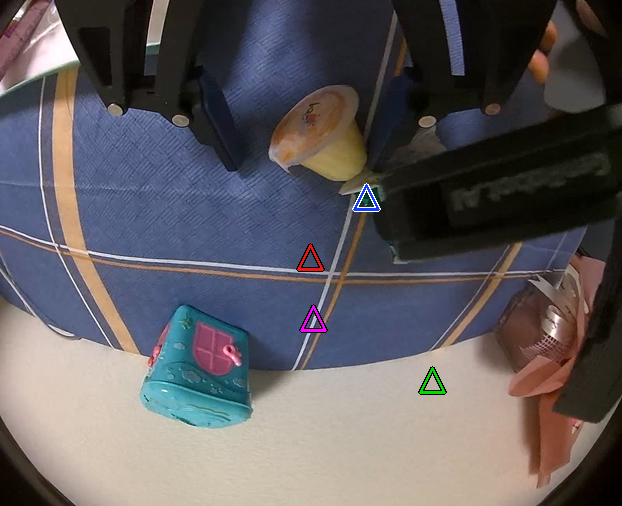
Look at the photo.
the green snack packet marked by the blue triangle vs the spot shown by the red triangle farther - the spot shown by the red triangle
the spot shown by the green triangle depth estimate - 254 millimeters
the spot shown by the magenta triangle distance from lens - 196 millimeters
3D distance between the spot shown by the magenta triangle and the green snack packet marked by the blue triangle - 118 millimeters
